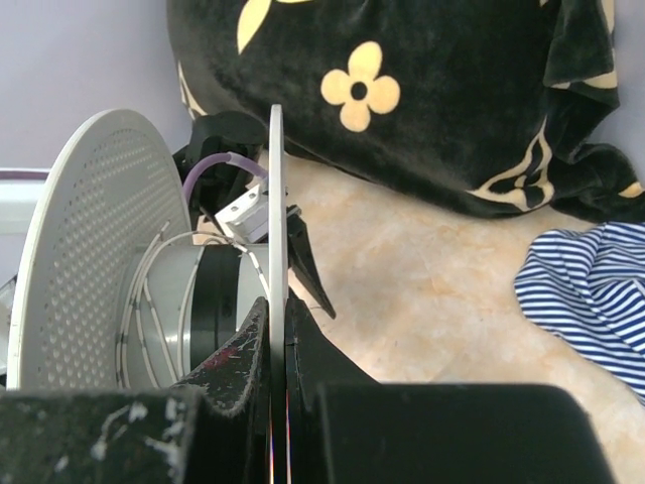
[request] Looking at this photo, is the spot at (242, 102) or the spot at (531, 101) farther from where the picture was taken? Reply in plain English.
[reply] Of the spot at (242, 102) and the spot at (531, 101), the one with the larger depth is the spot at (242, 102).
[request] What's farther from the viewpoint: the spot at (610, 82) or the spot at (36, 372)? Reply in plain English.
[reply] For the spot at (610, 82) versus the spot at (36, 372), the deeper object is the spot at (610, 82).
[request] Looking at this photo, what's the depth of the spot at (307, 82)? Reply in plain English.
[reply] From the viewpoint of this photo, the spot at (307, 82) is 57.3 centimeters away.
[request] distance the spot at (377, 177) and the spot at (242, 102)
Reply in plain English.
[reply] The spot at (242, 102) lies at a distance from the spot at (377, 177) of about 22.7 centimeters.
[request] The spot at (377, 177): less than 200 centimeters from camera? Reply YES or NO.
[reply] YES
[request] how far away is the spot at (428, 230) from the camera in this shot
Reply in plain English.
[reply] The picture puts the spot at (428, 230) at a depth of 64.2 centimeters.
